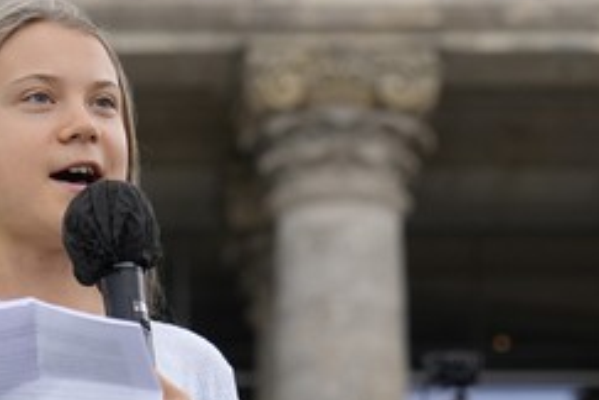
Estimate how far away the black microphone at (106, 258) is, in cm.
519.9
